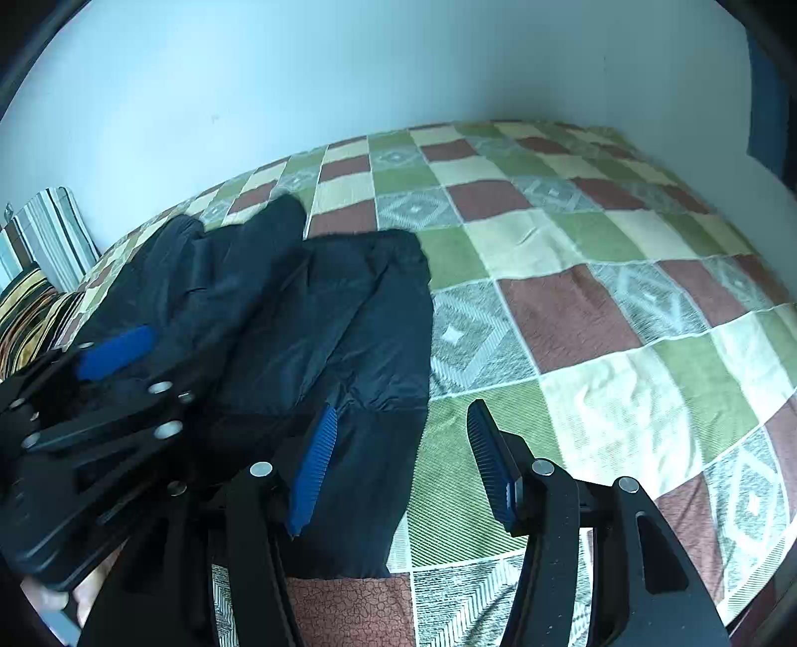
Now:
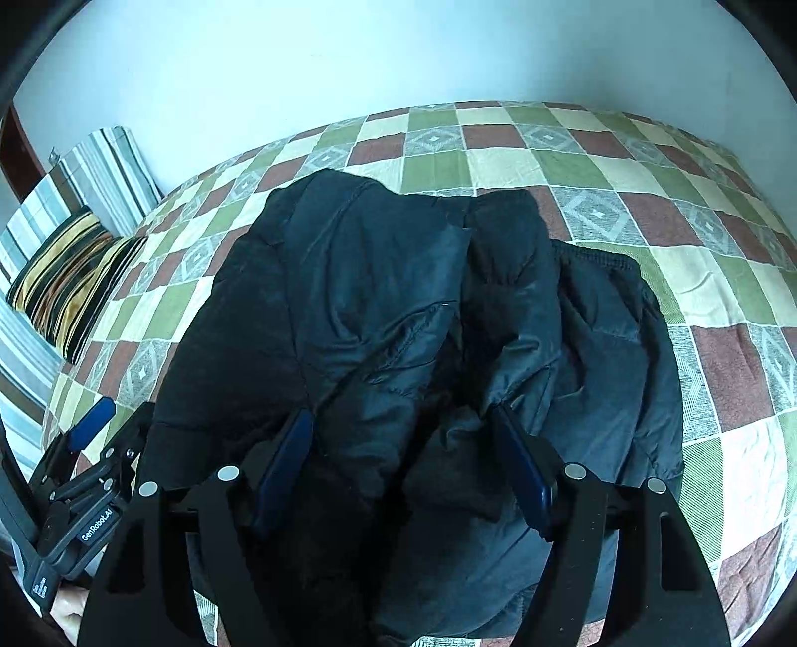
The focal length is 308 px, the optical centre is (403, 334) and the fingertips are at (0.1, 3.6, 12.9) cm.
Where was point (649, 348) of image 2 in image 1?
[373, 291]
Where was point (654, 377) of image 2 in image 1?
[361, 311]
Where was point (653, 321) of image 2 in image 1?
[392, 270]
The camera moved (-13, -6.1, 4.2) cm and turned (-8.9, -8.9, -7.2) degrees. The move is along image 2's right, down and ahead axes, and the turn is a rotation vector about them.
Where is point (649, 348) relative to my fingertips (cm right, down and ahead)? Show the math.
In image 1: (373, 291)
Lens distortion: too large to triangulate
Depth by eye: about 13.4 cm
Right of the camera: about 14.1 cm
Down from the camera: about 0.8 cm
Offset = (right, down, depth) - fingertips = (14.1, 0.8, 13.4) - (0.1, 3.6, 12.9) = (14.0, -2.8, 0.5) cm
Would the fingertips close on that exact spot? no
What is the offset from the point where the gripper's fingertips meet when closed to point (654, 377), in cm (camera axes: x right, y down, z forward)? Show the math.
In image 1: (361, 311)
Lens distortion: too large to triangulate
Depth by eye: about 12.2 cm
Right of the camera: about 13.5 cm
Down from the camera: about 2.3 cm
Offset = (right, down, depth) - fingertips = (13.5, 2.3, 12.2) - (0.1, 3.6, 12.9) = (13.4, -1.3, -0.7) cm
Would the fingertips close on that exact spot? no
